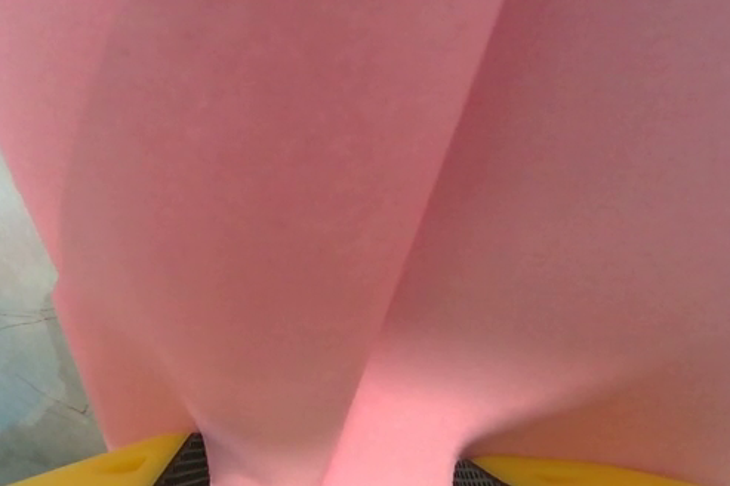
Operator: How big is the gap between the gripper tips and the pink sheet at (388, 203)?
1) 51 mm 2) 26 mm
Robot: 1) 51 mm
